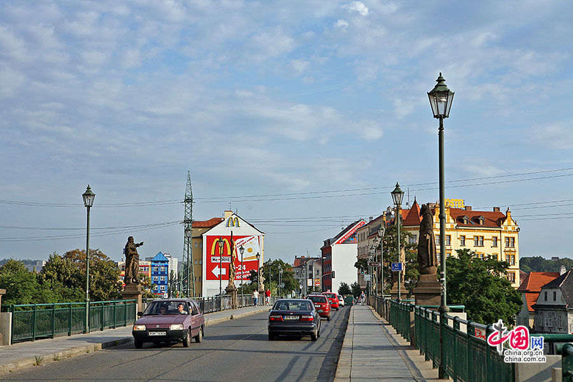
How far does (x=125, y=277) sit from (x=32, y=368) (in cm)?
2088

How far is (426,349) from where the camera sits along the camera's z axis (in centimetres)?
1506

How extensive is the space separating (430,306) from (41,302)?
38.7 metres

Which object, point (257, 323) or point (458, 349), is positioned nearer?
point (458, 349)

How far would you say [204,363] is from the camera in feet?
52.9

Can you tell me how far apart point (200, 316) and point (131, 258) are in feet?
47.1

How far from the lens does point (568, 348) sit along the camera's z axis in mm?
5082

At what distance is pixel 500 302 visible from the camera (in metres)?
71.6

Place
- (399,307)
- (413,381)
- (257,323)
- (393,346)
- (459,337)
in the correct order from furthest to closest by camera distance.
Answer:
(257,323) → (399,307) → (393,346) → (413,381) → (459,337)

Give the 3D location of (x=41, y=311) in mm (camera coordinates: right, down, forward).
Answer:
(-8058, 3940, 22141)

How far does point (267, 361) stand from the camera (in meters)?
16.5

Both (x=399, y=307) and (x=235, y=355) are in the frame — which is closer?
(x=235, y=355)

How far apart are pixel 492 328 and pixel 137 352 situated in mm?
14268

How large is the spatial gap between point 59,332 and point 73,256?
182 ft

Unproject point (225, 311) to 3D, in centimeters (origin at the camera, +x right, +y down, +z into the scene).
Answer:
(-489, 964, 5419)

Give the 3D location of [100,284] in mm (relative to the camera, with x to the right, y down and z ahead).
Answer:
(-20314, 10279, 73812)

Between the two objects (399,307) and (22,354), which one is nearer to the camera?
(22,354)

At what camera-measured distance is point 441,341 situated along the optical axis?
452 inches

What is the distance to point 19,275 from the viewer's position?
5528 cm

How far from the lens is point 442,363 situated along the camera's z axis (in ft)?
38.1

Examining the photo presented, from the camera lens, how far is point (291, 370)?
1498cm

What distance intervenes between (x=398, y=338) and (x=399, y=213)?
11.7 m

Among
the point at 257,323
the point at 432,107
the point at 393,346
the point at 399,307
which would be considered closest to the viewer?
the point at 432,107
